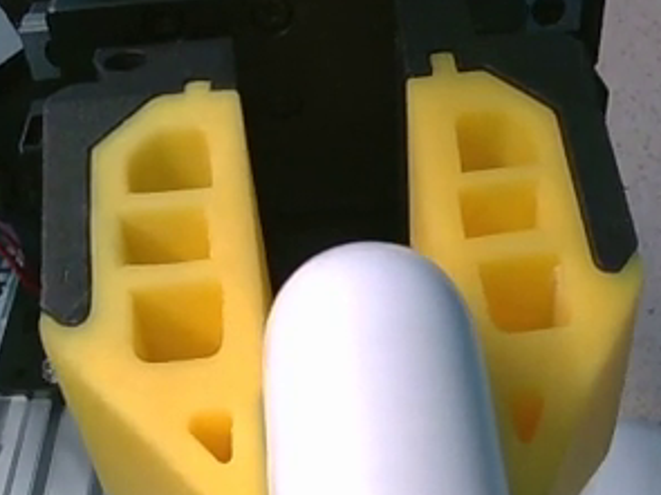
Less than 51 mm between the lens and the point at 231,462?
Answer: no
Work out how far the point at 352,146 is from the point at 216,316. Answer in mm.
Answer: Around 55 mm, point to point.
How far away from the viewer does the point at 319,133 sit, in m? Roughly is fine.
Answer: Depth: 0.15 m.
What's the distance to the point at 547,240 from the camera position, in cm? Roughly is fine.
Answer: Looks like 11 cm.
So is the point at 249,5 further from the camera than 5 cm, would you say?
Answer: yes
